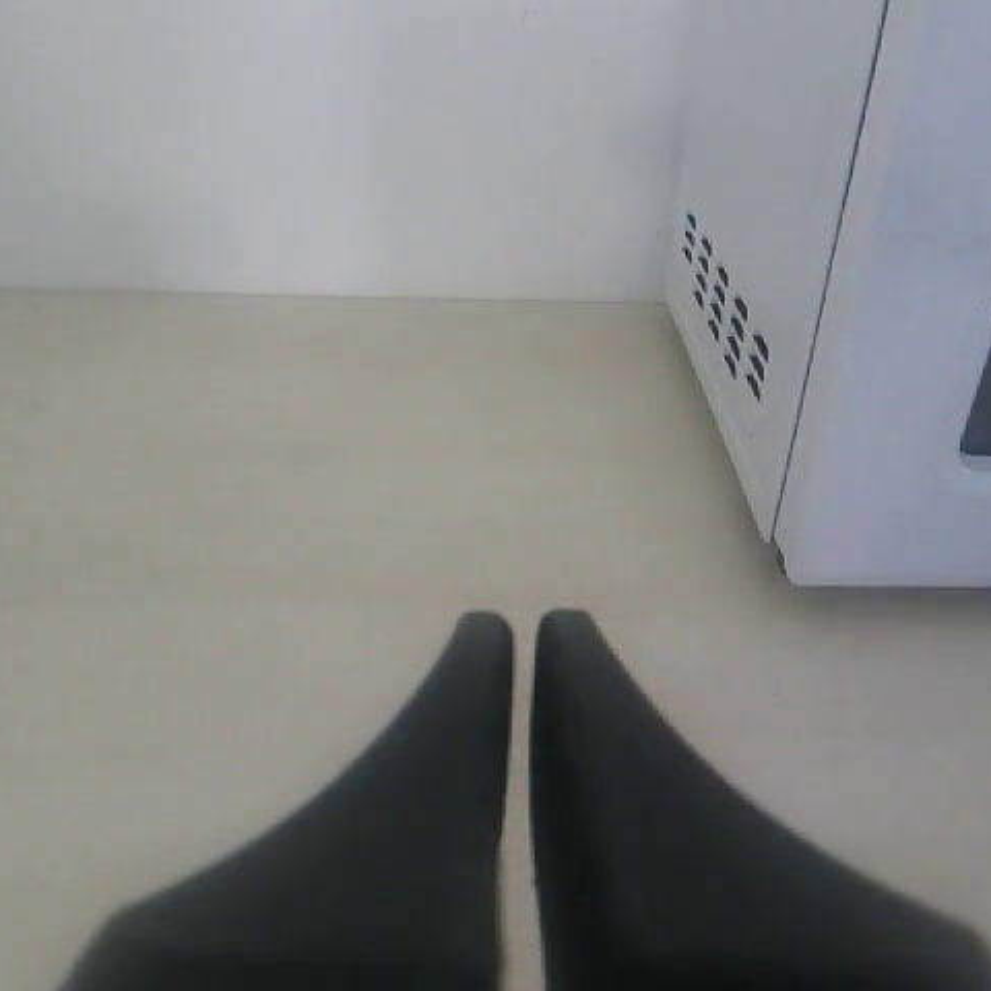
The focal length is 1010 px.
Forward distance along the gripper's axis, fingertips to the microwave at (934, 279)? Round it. 23 cm
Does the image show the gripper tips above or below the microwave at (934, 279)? below
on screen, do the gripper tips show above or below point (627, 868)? above
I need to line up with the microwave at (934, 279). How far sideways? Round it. 13 cm to the right
